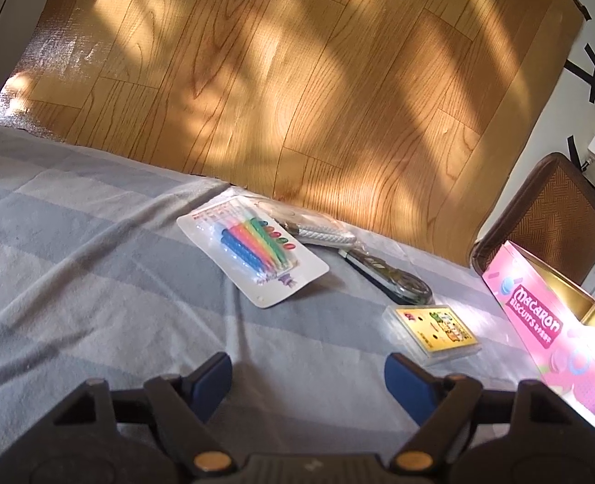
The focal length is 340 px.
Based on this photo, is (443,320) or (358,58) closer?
(443,320)

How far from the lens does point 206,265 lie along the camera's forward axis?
0.226 metres

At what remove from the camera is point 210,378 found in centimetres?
11.8

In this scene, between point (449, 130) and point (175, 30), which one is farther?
point (449, 130)

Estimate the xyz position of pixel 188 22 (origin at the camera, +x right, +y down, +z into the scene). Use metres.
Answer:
(-0.140, -0.282, 0.352)

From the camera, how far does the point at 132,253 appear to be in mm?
204

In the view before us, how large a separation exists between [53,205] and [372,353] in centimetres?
25.6

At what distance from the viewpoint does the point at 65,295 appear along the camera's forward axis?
0.149m

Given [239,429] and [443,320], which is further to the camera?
[443,320]

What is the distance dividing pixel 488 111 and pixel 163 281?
489 millimetres

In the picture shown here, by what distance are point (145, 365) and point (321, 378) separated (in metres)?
0.093

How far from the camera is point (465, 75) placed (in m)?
0.403

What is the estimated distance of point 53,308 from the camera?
5.45 inches

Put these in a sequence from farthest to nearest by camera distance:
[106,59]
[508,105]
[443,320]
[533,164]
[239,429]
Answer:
[533,164] > [508,105] > [106,59] > [443,320] > [239,429]

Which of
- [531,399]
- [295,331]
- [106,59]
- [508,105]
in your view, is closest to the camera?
[531,399]

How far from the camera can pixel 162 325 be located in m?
0.164

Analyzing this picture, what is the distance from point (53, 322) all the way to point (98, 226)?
0.312ft

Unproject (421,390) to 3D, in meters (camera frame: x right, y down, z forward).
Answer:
(0.043, 0.051, 0.106)

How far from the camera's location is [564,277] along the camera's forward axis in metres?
0.474

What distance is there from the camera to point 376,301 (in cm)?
27.5

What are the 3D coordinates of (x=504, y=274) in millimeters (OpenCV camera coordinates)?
(294, 40, 422)

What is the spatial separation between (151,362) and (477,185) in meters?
0.526

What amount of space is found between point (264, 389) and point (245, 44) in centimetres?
39.4
